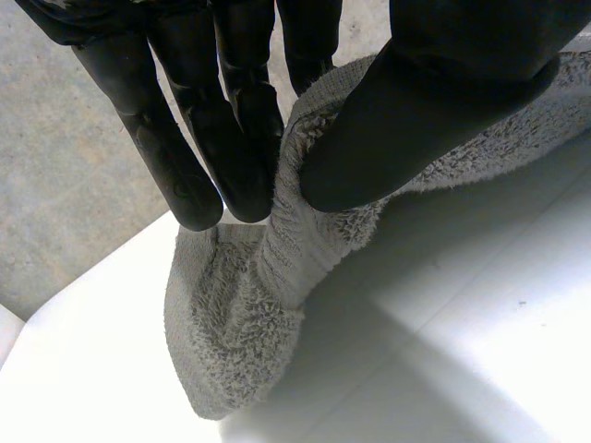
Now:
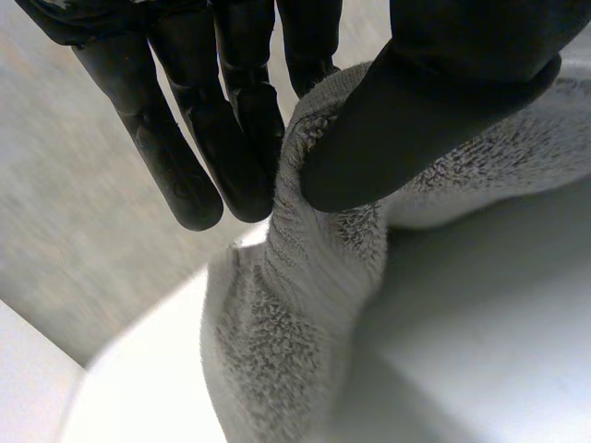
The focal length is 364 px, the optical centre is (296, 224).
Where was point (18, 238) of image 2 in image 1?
out of view
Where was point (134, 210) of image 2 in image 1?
[79, 151]
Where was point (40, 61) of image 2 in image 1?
out of view
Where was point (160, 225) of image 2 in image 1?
[109, 169]
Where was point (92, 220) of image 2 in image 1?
[30, 159]
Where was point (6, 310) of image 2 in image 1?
out of view
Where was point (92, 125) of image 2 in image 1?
[25, 48]
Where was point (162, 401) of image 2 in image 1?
[99, 348]
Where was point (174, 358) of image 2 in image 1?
[116, 305]
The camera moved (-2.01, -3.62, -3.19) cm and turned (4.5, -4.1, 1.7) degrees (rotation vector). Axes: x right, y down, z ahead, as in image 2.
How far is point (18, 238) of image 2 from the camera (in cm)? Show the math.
Match in image 1: out of view, so can't triangulate
Depth: about 57.6 cm
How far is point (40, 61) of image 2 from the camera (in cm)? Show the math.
Match in image 1: out of view, so can't triangulate
Depth: about 54.5 cm
